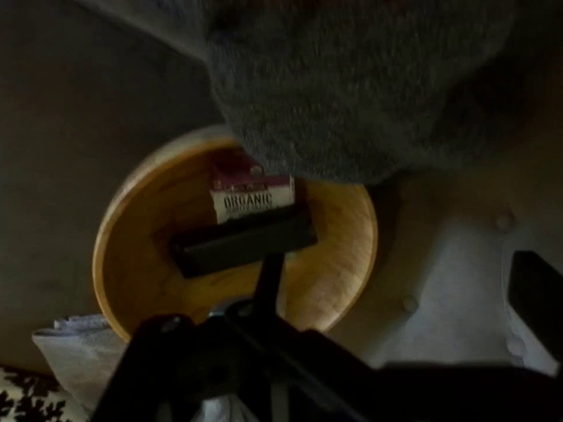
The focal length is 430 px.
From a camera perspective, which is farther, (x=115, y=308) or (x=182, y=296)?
(x=182, y=296)

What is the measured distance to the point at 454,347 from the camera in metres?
0.516

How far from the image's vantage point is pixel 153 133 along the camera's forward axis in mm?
467

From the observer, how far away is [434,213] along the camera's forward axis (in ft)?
1.689

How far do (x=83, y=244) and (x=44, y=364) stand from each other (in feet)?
0.897

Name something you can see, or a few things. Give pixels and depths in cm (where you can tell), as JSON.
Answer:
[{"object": "black box", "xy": [244, 240], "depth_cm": 48.9}, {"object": "wooden bowl", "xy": [107, 246]}]

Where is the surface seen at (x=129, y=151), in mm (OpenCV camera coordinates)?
(-160, -63, 475)

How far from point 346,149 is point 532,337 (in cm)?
32.2

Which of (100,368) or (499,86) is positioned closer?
(499,86)

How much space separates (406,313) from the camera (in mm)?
557

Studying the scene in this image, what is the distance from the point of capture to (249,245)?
0.493m

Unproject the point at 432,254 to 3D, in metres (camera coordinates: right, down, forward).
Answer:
(0.189, 0.055, 0.523)

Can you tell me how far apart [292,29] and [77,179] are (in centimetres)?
34.6

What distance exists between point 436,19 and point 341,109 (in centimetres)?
7.7

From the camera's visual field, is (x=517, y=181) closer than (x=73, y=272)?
Yes

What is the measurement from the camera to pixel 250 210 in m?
0.487

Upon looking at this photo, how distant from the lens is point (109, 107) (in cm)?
44.1

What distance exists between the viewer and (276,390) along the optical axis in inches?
3.88
